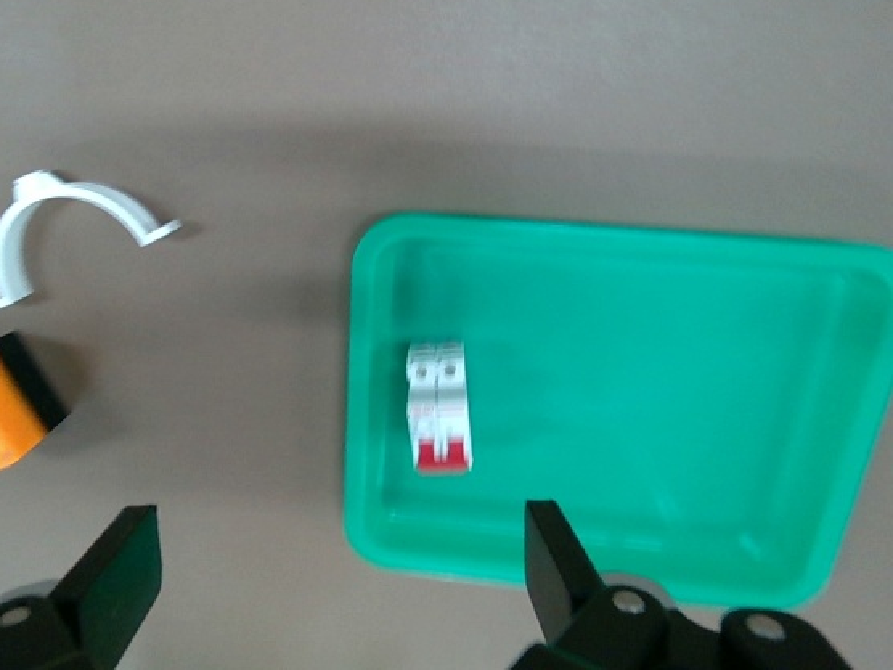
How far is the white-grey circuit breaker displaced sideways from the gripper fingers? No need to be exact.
0.05m to the right
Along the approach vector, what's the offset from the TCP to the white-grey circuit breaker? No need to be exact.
0.20m
